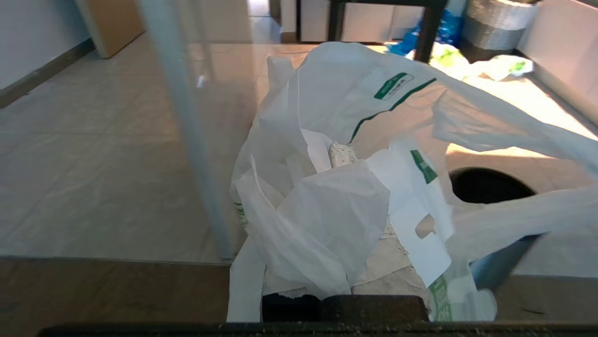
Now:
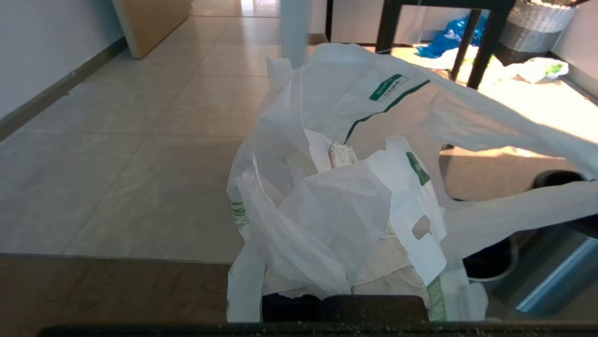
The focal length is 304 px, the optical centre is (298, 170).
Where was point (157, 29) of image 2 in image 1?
[127, 28]
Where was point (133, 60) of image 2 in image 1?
[101, 60]
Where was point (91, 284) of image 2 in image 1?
[15, 284]
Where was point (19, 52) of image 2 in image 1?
out of view
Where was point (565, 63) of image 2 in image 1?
[529, 61]
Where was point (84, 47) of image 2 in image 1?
[47, 46]
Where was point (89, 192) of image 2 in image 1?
[32, 191]
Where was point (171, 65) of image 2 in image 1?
[138, 64]
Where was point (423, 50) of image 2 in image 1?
[393, 48]
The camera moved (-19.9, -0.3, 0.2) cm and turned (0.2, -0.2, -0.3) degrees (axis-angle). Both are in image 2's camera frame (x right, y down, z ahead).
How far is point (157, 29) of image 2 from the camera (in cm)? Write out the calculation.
In image 1: (127, 28)
Lens distortion: small
With the camera's turn undone = (127, 28) rotated by (-0.2, 0.2, 0.3) degrees = (129, 29)
Disparity in x = 129 − 157 = -28 px
Pixels from centre = 129 − 298 = -169 px
Depth = (focal length × move right − pixels from centre × move ahead) ÷ disparity = (304 × (-19.9) − (-169) × 0.2) ÷ (-28) = (-6049.6 − (-33.8)) ÷ (-28) = -6015.8 ÷ (-28) = 214.8 cm
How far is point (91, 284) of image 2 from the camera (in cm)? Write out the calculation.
In image 1: (15, 284)
Lens distortion: small
With the camera's turn undone = (15, 284) rotated by (-0.2, 0.2, 0.3) degrees = (16, 283)
Disparity in x = 16 − 91 = -75 px
Pixels from centre = 16 − 298 = -282 px
Depth = (focal length × move right − pixels from centre × move ahead) ÷ disparity = (304 × (-19.9) − (-282) × 0.2) ÷ (-75) = (-6049.6 − (-56.4)) ÷ (-75) = -5993.2 ÷ (-75) = 79.9 cm
